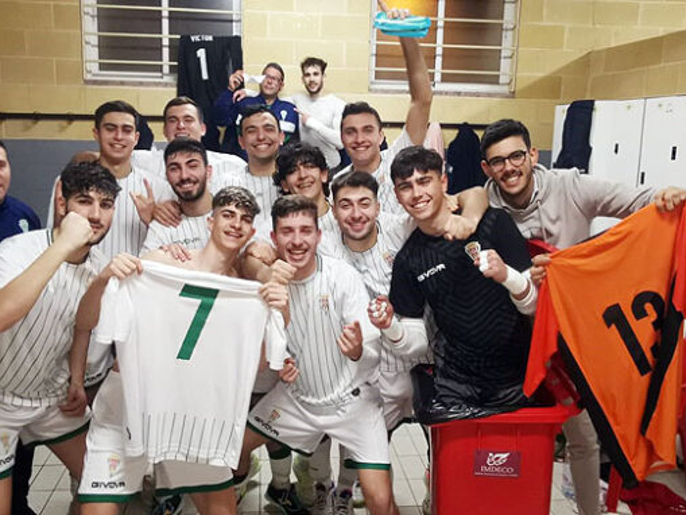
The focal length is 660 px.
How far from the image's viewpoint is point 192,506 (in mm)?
3303

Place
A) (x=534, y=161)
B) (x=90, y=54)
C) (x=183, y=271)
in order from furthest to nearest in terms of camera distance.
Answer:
(x=90, y=54) > (x=534, y=161) > (x=183, y=271)

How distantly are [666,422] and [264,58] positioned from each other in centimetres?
437

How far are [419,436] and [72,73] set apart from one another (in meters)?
4.18

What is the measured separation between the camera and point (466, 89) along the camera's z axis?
601 cm

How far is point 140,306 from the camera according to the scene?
7.41 feet

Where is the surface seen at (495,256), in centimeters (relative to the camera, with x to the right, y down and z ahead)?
(51, 0, 219)

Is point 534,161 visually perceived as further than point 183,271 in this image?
Yes

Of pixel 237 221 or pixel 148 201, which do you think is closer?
pixel 237 221

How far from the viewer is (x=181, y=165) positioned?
2.85m

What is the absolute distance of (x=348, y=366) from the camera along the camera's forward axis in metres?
2.61

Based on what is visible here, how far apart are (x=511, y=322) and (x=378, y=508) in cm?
89

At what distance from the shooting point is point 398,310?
8.34 ft

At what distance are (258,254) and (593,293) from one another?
1.26 meters

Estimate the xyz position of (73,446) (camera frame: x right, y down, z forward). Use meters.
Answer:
(-1.11, 0.78, 2.67)

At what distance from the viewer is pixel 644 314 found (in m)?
2.45

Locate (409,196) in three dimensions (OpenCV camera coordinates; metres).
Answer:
(0.25, -0.23, 2.47)

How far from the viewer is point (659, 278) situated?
8.02 ft

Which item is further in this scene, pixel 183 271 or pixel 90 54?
pixel 90 54

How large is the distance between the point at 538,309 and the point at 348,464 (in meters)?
0.99

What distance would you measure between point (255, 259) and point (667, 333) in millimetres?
1568

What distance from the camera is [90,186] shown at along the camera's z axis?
2.33m

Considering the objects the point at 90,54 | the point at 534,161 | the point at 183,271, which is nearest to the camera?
the point at 183,271
